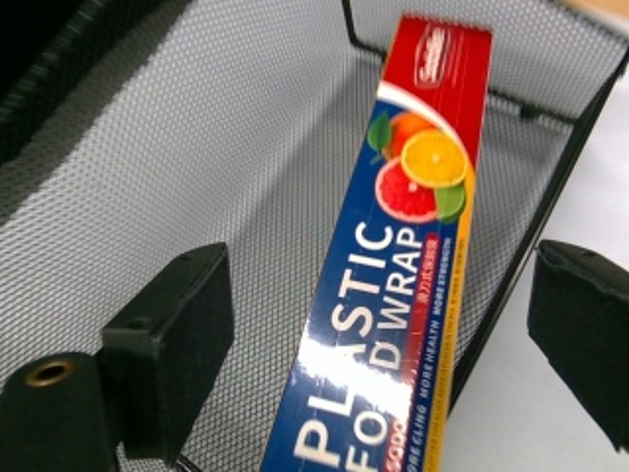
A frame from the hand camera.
What depth would a depth sensor at the camera report for the surface at x=519, y=205?
1: 11.9 centimeters 2: 25.2 centimeters 3: 5.7 centimeters 4: 2.7 centimeters
-> 2: 25.2 centimeters
Tell me how far into the scene the surface at x=384, y=34 sits, measured from the camera.
1: 16.3 centimeters 2: 29.1 centimeters
-> 2: 29.1 centimeters
What's the range from the camera to the surface at x=606, y=61?
1: 20.7 centimeters 2: 37.5 centimeters
-> 1: 20.7 centimeters
How distant is the box near x=392, y=244 from the surface at x=476, y=274?
1: 5.1 centimeters 2: 11.1 centimeters 3: 24.3 centimeters 4: 52.9 centimeters
-> 2: 11.1 centimeters
Let me know the depth of the box near x=392, y=244.
1: 33.8 centimeters 2: 23.0 centimeters 3: 15.7 centimeters 4: 10.7 centimeters
-> 3: 15.7 centimeters
Is it more than 49 centimeters from the camera to the surface at x=476, y=274?
1: No 2: Yes
-> 1: No
does the surface at x=596, y=105 sit closer to the lens than the surface at x=427, y=290 does
1: No 2: Yes
-> 1: No
